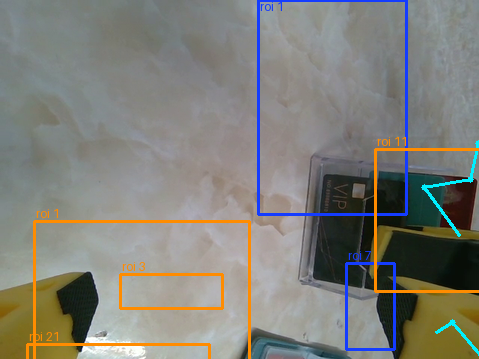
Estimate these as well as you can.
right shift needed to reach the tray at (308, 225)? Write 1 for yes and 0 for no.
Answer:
1
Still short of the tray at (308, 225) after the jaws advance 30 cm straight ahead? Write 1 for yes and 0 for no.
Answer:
0
